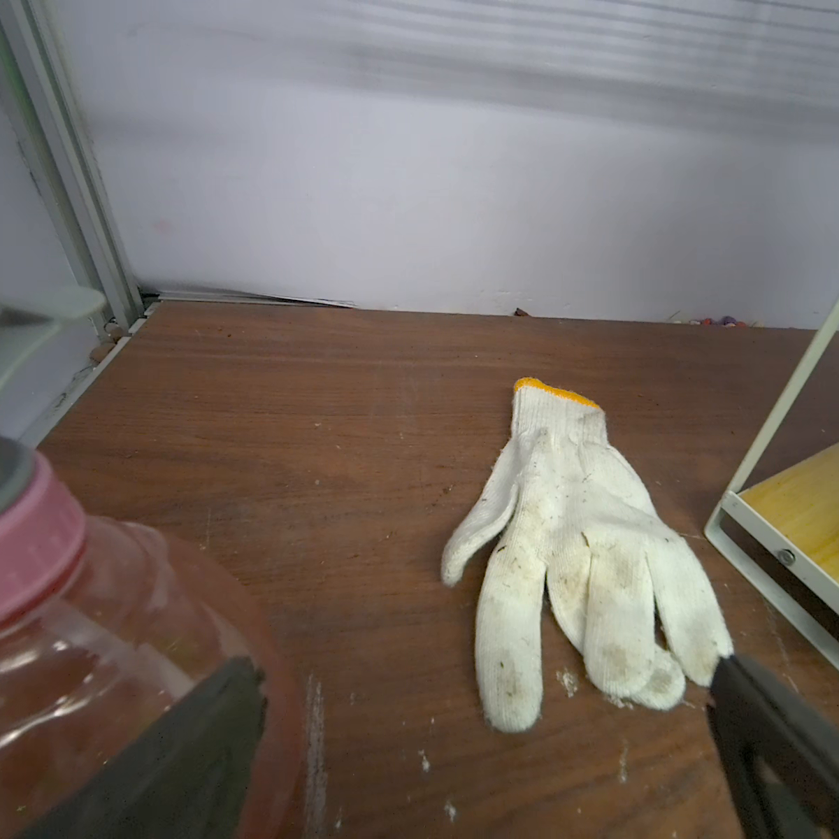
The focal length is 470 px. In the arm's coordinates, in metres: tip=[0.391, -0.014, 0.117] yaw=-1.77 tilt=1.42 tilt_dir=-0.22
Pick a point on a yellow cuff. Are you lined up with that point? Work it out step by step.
Yellow cuff: pixel (558, 392)
Where the gripper would land if it went straight down: below the picture
Error right in the picture ≈ 0.064 m
Error up in the picture ≈ 0.225 m
Picture right, in the arm's axes = (cos(yaw), sin(yaw)) = (cos(-1.77), sin(-1.77)) = (-0.198, -0.980)
Picture up, in the arm's axes = (-sin(yaw), cos(yaw)) = (0.980, -0.198)
Move = error right * picture right + error up * picture up = 0.064 * (-0.198, -0.980) + 0.225 * (0.980, -0.198) = (0.208, -0.107) m
New position = tip + move = (0.391, -0.014) + (0.208, -0.107) = (0.599, -0.121) m
Length of the move = sqrt(0.208^2 + (-0.107)^2) = 0.234 m
Lined up (within 0.02 m)? 0.234 >= 0.02, so no
